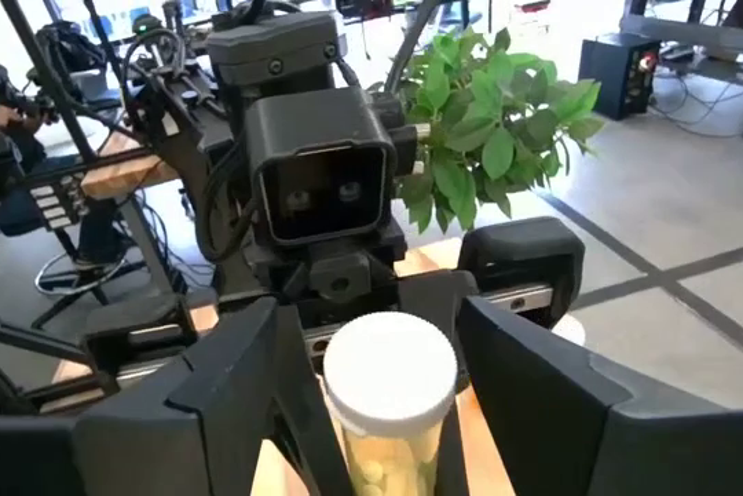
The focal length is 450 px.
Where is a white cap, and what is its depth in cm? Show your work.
Pixel: (390, 357)
Edge pixels: (324, 374), (456, 374)
Size in the image = 456 - 324 = 132 px
True size ≈ 2.5 cm
Distance from the camera = focal length · true size / size in the image = 450 · 2.5 / 132 = 8.5 cm
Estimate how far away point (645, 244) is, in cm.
199.6
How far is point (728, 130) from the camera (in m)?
2.70
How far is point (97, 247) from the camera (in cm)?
220.0
